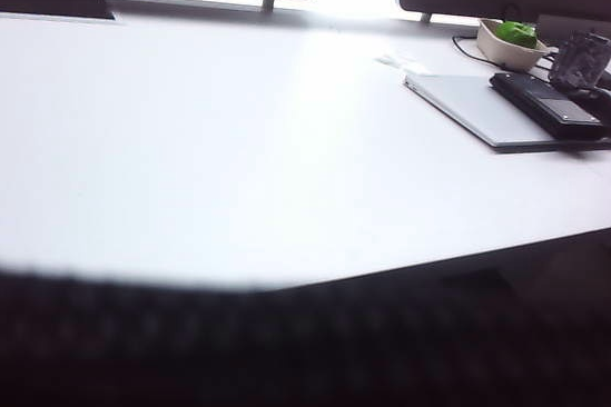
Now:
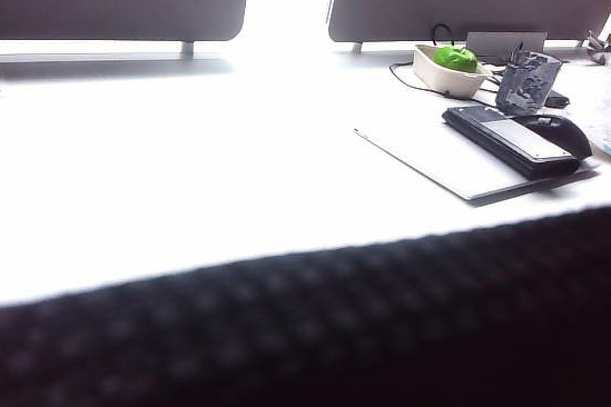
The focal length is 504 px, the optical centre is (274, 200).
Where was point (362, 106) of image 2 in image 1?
[417, 66]
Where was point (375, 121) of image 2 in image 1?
[426, 79]
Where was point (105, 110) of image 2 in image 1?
[193, 43]
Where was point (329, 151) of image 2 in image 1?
[377, 96]
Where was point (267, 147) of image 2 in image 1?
[324, 86]
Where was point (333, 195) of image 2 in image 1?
[372, 126]
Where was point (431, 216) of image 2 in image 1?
[454, 151]
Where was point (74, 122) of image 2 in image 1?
[168, 49]
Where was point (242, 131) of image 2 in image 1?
[304, 72]
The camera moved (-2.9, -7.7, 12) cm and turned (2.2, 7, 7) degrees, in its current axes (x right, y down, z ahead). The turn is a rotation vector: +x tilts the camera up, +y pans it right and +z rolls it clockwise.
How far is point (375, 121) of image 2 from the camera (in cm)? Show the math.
Match in image 1: (426, 79)
Lens distortion: small
Without the rotation = (426, 79) rotated by (-2.2, -7, -7) degrees = (346, 89)
Parallax in y = 89 − 121 = -32 px
Pixels from centre = 89 − 200 = -111 px
Depth = (focal length × move down − pixels from centre × move ahead) ÷ parallax = (504 × (-7.7) − (-111) × 12) ÷ (-32) = (-3880.8 − (-1332)) ÷ (-32) = -2548.8 ÷ (-32) = 79.7 cm
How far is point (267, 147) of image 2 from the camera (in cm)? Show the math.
Match in image 1: (324, 86)
Lens distortion: small
Without the rotation = (324, 86) rotated by (-2.2, -7, -7) degrees = (249, 105)
Parallax in y = 105 − 147 = -42 px
Pixels from centre = 105 − 200 = -95 px
Depth = (focal length × move down − pixels from centre × move ahead) ÷ parallax = (504 × (-7.7) − (-95) × 12) ÷ (-42) = (-3880.8 − (-1140)) ÷ (-42) = -2740.8 ÷ (-42) = 65.3 cm
